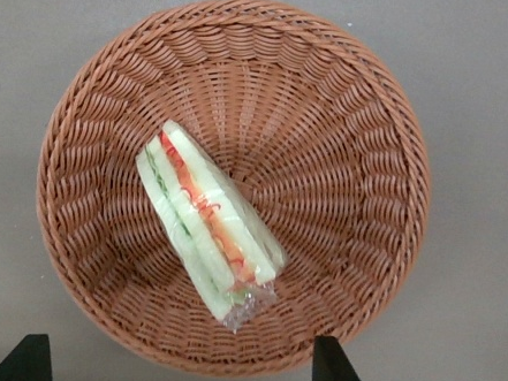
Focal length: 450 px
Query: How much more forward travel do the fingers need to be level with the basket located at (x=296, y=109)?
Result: around 209 millimetres
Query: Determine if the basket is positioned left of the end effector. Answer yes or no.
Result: no
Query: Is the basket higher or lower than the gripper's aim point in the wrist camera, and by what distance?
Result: 90 millimetres up
